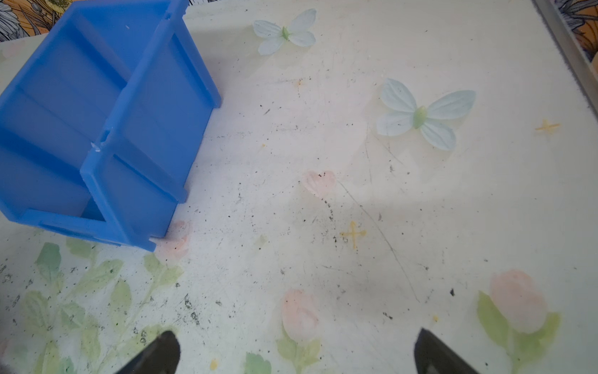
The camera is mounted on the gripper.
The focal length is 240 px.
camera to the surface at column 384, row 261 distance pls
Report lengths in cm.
23 cm

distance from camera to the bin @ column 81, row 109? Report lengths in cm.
30 cm

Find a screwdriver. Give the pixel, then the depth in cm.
not visible

